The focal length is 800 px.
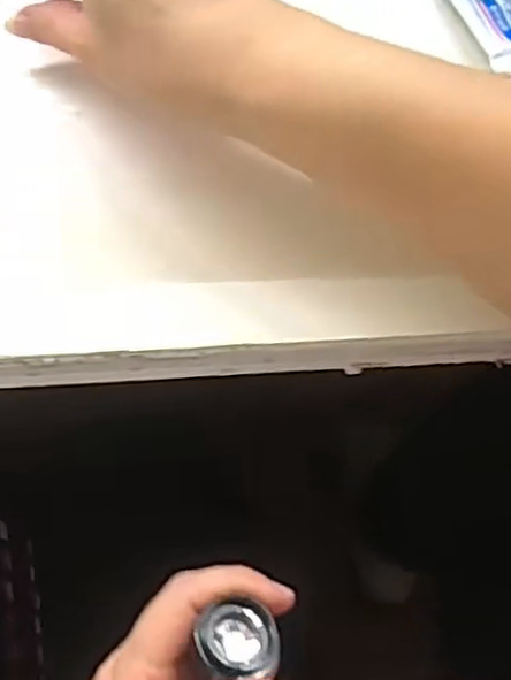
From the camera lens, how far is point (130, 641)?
28.4cm

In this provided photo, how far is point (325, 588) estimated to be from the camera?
2.764 ft

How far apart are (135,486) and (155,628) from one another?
1.804 feet

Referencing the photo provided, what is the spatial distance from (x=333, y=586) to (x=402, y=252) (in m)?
0.63

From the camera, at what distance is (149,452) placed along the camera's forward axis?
82.0 cm

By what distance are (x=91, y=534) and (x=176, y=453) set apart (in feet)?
0.38

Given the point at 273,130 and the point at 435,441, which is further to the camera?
the point at 435,441

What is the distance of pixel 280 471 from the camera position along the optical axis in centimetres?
83.4

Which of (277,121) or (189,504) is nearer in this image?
(277,121)

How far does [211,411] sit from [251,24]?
1.946 ft

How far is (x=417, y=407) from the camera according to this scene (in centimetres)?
81.3

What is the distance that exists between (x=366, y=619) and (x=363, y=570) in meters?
0.05

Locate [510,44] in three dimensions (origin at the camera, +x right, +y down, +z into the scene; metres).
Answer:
(0.107, -0.125, 0.340)

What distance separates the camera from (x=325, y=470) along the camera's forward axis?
844 mm

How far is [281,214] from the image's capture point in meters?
0.28

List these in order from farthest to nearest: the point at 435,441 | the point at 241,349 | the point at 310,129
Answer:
the point at 435,441 > the point at 241,349 > the point at 310,129

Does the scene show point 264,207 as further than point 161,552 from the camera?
No

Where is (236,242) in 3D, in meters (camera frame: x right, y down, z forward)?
(-0.007, -0.037, 0.299)

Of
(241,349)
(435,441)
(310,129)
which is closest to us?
(310,129)

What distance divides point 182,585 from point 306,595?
0.58 metres

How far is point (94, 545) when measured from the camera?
31.93 inches

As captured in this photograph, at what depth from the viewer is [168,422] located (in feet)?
2.70

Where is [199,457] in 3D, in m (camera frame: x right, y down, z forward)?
(-0.059, 0.121, 0.832)
